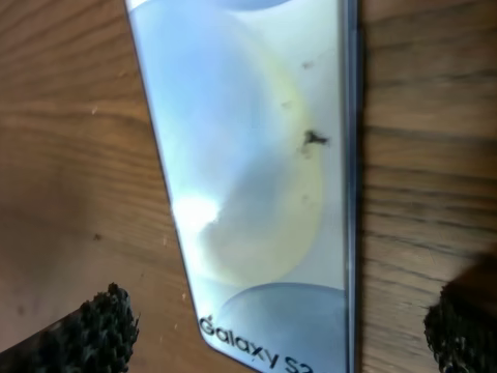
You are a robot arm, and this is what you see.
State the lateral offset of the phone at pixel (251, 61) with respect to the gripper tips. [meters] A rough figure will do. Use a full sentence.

With respect to the gripper tips, the lateral displacement of the phone at pixel (251, 61) is 0.01m to the left.

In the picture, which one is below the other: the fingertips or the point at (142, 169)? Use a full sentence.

In the picture, the fingertips are below the point at (142, 169).

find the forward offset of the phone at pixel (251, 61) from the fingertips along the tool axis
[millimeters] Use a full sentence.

Looking down the gripper's axis, the fingertips are behind the phone at pixel (251, 61) by 24mm.

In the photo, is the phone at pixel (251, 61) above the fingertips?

Yes.

